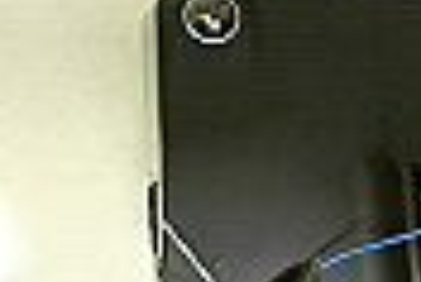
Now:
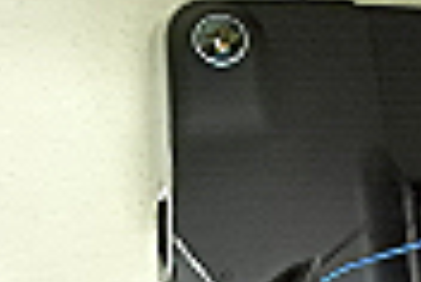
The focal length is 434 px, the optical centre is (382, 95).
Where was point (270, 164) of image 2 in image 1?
[264, 149]
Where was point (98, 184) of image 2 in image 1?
[96, 168]
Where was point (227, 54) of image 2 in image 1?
[217, 32]
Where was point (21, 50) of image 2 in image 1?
[16, 31]
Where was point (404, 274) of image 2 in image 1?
[404, 264]
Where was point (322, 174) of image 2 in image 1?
[319, 160]
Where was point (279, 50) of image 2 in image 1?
[274, 29]
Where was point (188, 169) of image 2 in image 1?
[178, 153]
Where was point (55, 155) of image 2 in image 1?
[52, 138]
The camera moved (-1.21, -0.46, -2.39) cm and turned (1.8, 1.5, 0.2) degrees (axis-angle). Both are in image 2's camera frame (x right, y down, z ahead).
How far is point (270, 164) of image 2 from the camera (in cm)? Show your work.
Match in image 1: (264, 149)
Lens distortion: small
Without the rotation = (264, 149) rotated by (-1.8, -1.5, -0.2) degrees = (251, 164)
Shift in x = 251 - 270 = -19 px
Pixels from centre = 251 - 382 = -131 px
Depth = (focal length * move right - pixels from centre * move ahead) / shift = (434 * (-1.21) - (-131) * (-2.39)) / (-19) = (-525.14 - 313.09) / (-19) = -838.23 / (-19) = 44.1 cm
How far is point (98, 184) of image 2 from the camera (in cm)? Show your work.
Match in image 1: (96, 168)
Lens distortion: small
Without the rotation = (96, 168) rotated by (-1.8, -1.5, -0.2) degrees = (78, 185)
Shift in x = 78 - 98 = -20 px
Pixels from centre = 78 - 382 = -304 px
Depth = (focal length * move right - pixels from centre * move ahead) / shift = (434 * (-1.21) - (-304) * (-2.39)) / (-20) = (-525.14 - 726.56) / (-20) = -1251.7 / (-20) = 62.6 cm
